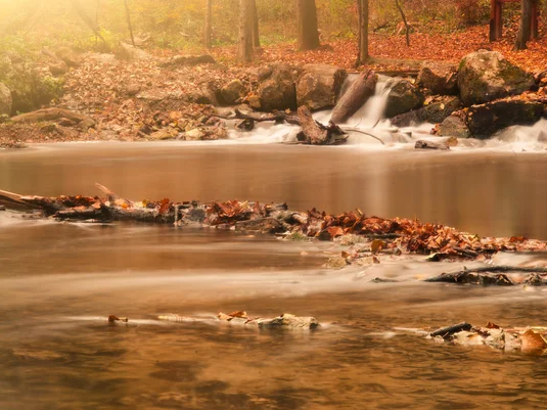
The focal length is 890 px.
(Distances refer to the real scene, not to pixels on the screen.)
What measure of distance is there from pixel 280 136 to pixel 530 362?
26011mm

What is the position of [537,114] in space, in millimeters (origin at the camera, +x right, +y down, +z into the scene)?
(8160, -2815, 27511)

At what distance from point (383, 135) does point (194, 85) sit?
8800 mm

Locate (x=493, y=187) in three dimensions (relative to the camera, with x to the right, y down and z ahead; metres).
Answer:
(4.50, -0.36, 18.20)

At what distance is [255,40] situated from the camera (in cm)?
4270

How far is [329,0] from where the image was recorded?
174 ft

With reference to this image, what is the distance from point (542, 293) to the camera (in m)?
7.73

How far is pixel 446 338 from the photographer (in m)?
6.20

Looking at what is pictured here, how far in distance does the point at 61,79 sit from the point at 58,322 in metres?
30.2

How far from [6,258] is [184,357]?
497 cm

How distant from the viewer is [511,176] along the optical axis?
20.4 m

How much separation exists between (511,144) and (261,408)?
23679 mm

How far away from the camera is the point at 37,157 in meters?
25.6

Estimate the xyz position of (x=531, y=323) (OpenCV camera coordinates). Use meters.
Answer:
(1.92, 0.88, 6.63)

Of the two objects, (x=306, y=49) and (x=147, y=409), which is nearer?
(x=147, y=409)

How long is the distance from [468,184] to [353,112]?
1375 cm

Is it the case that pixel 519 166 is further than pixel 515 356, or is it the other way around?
pixel 519 166

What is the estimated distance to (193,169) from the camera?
22672 mm

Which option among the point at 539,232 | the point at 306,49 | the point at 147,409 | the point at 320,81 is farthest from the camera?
the point at 306,49

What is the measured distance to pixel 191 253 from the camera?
10319 millimetres

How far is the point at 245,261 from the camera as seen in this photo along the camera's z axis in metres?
9.66

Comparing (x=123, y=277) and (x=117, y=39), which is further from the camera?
(x=117, y=39)

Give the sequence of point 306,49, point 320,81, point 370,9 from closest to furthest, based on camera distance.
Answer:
point 320,81
point 306,49
point 370,9
